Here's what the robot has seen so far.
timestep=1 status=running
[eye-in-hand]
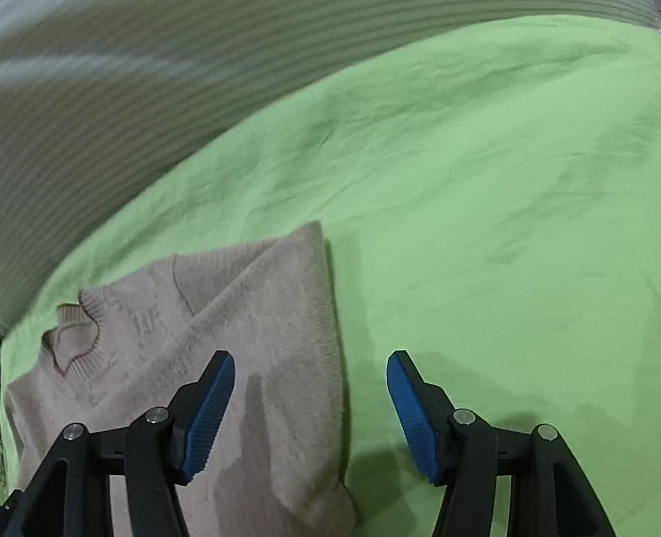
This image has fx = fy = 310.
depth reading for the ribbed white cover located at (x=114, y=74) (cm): 14.7
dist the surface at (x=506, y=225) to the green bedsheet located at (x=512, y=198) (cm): 2.1
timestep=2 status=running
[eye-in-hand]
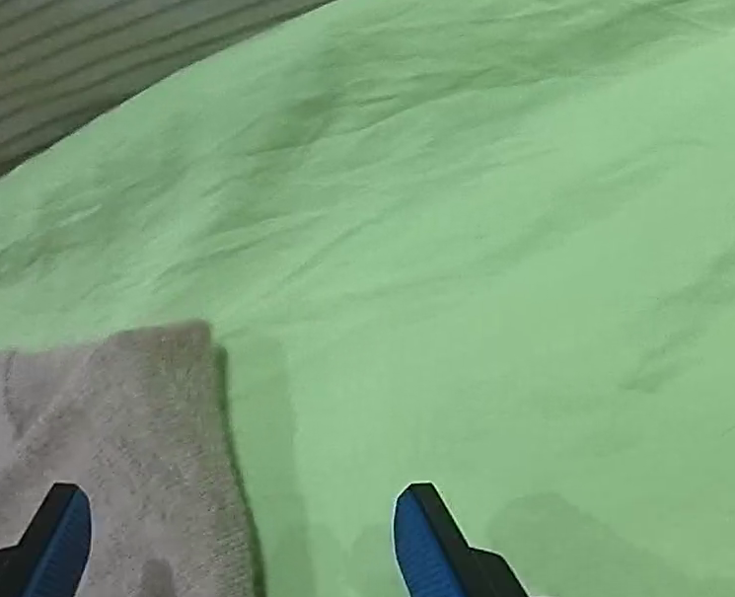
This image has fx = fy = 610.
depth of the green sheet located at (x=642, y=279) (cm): 18.2
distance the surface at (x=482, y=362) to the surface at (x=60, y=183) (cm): 17.9
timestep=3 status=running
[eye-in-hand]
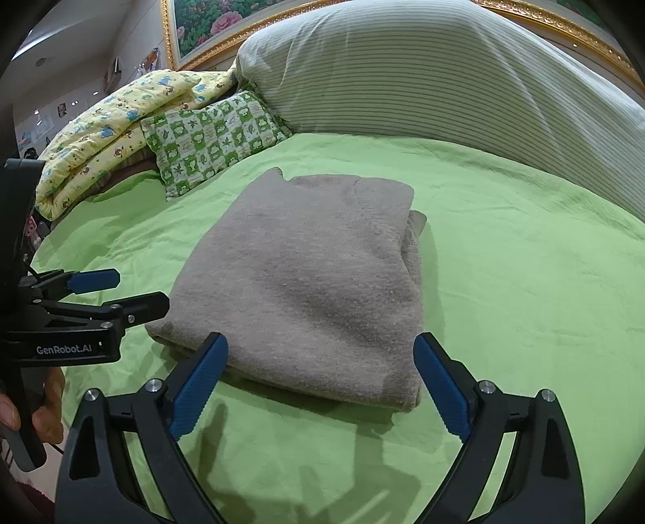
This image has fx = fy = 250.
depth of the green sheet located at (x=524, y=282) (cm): 20.6
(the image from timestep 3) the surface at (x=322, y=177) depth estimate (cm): 31.7
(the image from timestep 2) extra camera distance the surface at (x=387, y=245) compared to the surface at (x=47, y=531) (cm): 11.4
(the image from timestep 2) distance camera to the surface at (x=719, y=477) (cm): 14.6
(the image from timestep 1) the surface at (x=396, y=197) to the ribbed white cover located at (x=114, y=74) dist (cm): 21.9
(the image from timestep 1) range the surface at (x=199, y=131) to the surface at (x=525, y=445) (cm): 28.1
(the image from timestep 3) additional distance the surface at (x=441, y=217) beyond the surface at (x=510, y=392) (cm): 15.8
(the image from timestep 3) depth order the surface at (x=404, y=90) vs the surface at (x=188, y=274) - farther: surface at (x=404, y=90)
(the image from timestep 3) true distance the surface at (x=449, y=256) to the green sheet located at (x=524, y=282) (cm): 9.6
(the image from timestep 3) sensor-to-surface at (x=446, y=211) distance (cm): 30.5
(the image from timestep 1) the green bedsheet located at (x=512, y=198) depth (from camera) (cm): 16.7
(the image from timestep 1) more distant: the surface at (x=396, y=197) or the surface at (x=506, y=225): surface at (x=396, y=197)
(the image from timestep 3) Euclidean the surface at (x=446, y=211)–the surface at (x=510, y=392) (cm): 24.5
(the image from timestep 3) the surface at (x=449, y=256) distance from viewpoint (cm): 24.9
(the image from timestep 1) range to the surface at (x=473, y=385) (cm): 13.5
